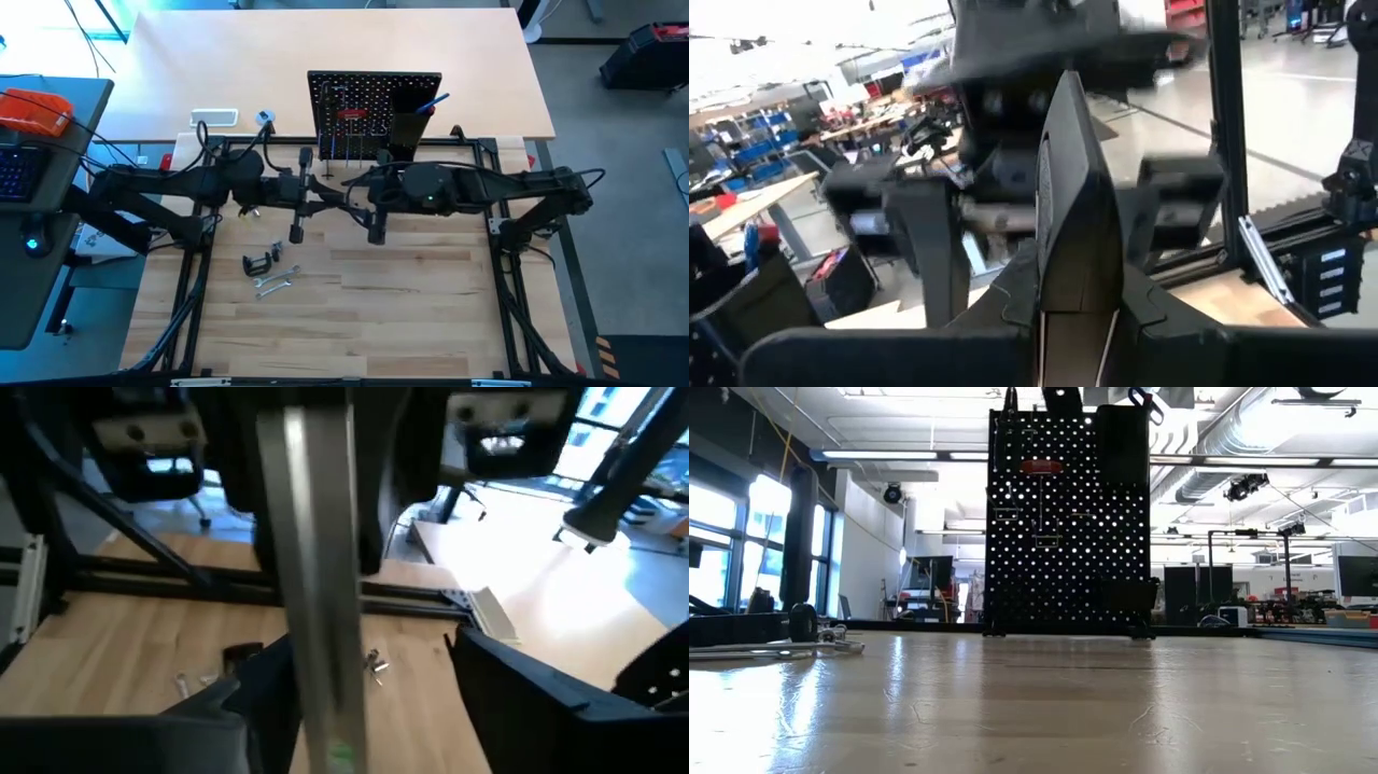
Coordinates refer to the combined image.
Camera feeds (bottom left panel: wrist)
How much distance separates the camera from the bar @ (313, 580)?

Relative to the camera, the bar @ (313, 580) sits at a depth of 0.066 metres.

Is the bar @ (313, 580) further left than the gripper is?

yes

